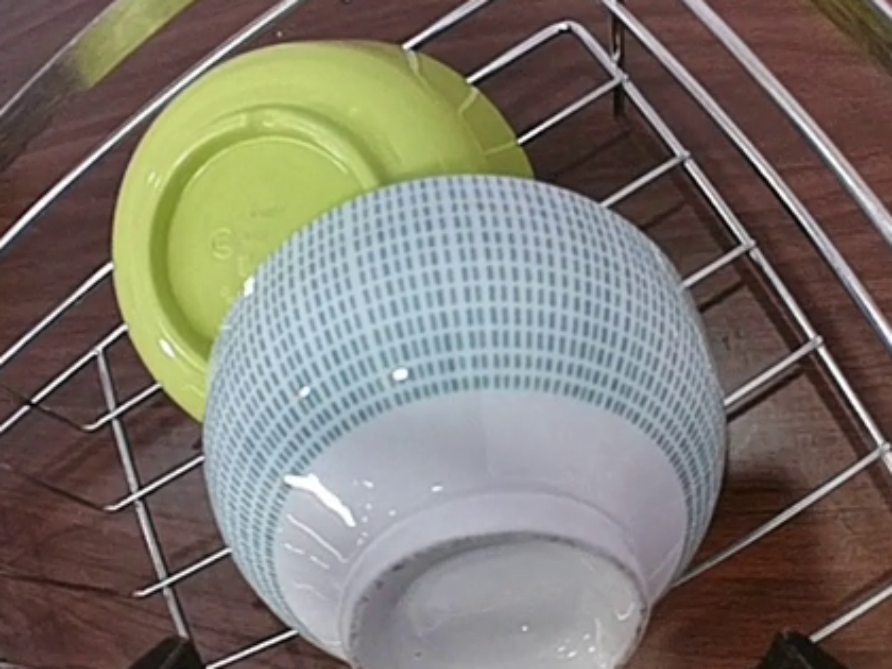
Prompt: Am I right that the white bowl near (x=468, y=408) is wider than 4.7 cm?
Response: yes

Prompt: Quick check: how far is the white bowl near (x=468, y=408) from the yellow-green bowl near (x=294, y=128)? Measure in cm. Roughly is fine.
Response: 7 cm

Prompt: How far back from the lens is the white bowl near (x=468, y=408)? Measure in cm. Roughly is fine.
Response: 10 cm

